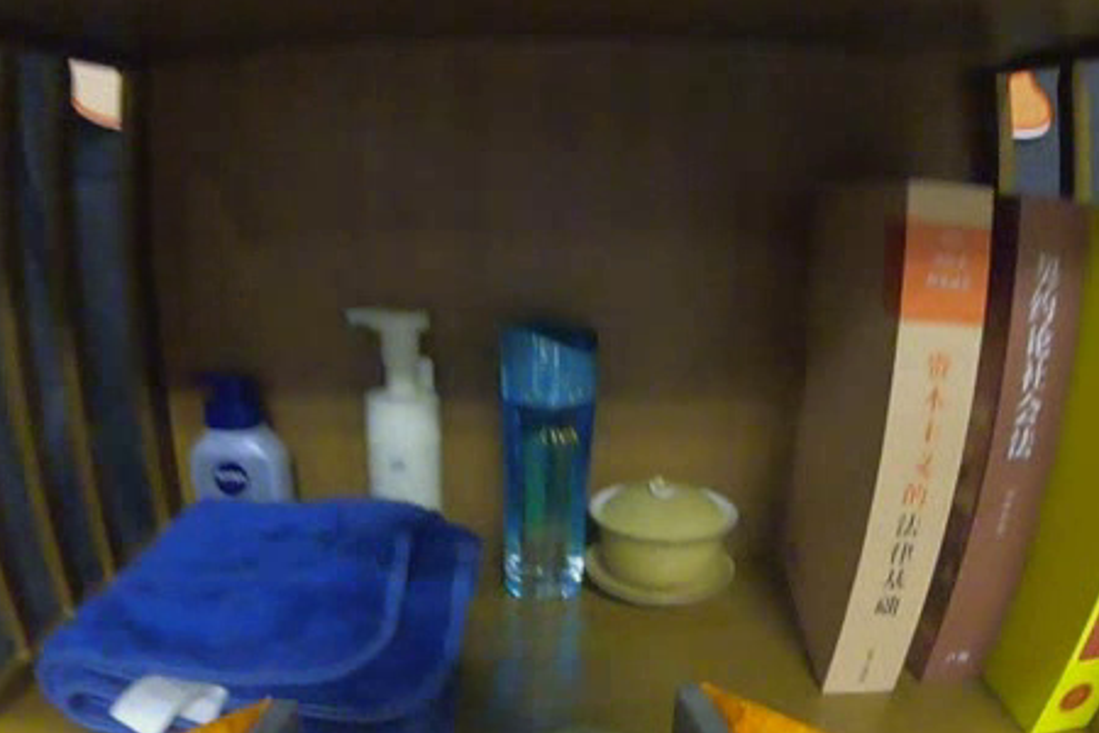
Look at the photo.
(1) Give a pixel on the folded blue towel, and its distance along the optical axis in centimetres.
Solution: x=272, y=624, 32.1 cm
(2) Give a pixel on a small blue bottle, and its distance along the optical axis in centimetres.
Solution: x=238, y=445, 47.5 cm
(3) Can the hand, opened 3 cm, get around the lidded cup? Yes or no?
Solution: No
